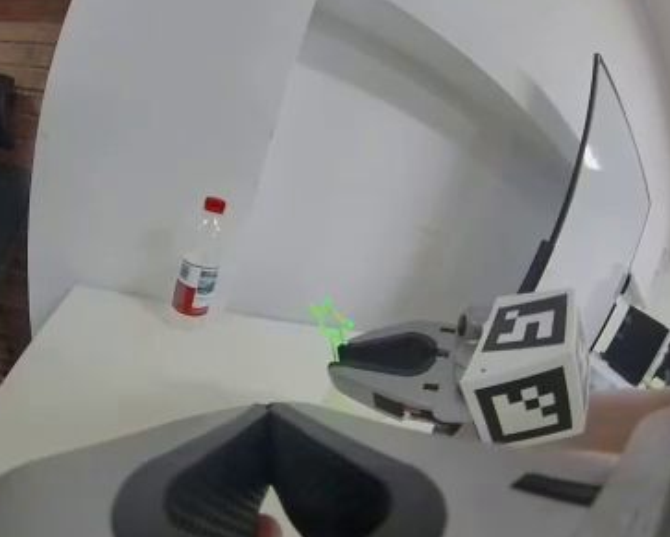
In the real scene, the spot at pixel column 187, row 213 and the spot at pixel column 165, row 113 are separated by 0.170m, point to point.
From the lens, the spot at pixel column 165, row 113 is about 0.345m away.
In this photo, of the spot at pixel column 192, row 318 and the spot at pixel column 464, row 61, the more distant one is the spot at pixel column 464, row 61.
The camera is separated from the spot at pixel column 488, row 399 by 0.167m.
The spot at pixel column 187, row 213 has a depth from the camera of 0.418m.
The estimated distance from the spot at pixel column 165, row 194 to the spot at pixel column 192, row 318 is 0.215m.
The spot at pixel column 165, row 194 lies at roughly 0.391m from the camera.
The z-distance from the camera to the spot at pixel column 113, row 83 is 0.291m.
